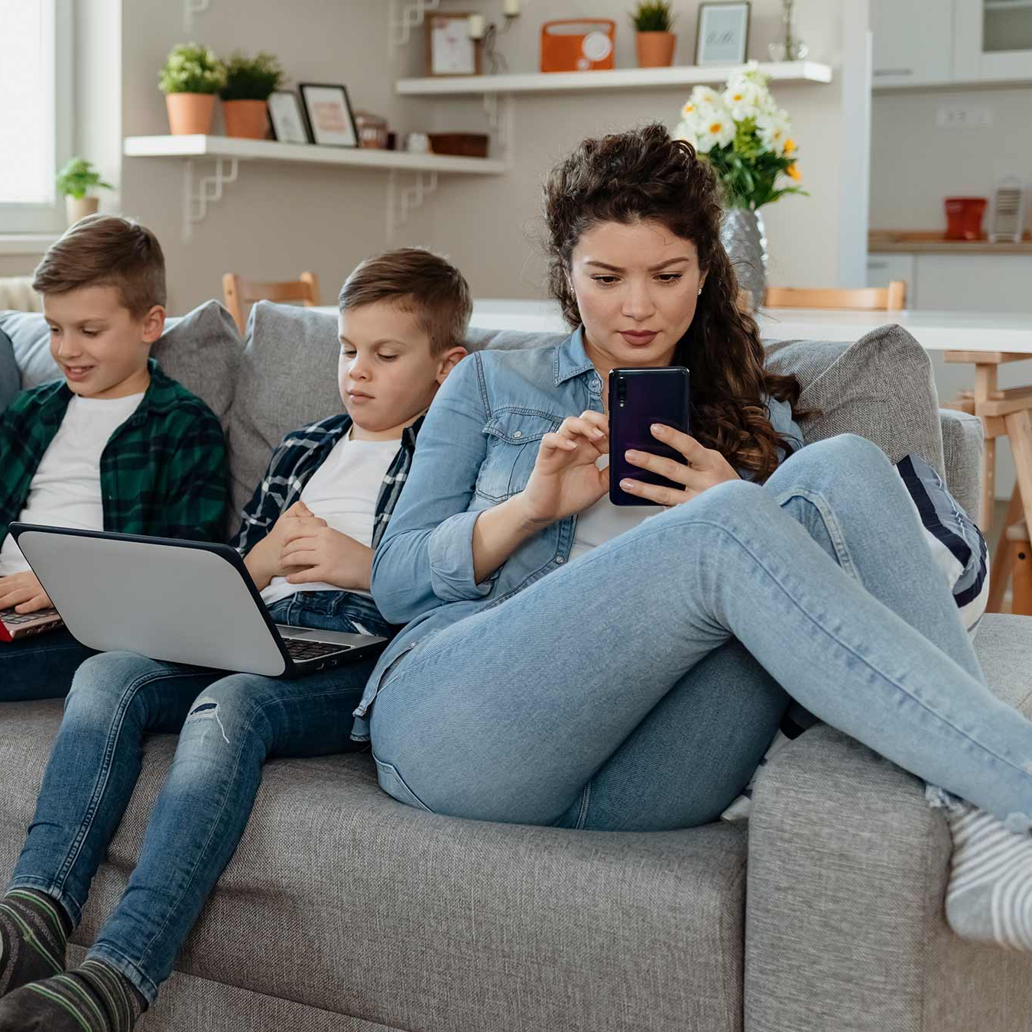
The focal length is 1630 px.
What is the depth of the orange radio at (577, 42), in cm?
516.0
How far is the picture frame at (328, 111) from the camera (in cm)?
495.3
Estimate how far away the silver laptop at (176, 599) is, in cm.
158.9
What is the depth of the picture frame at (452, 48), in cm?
538.3
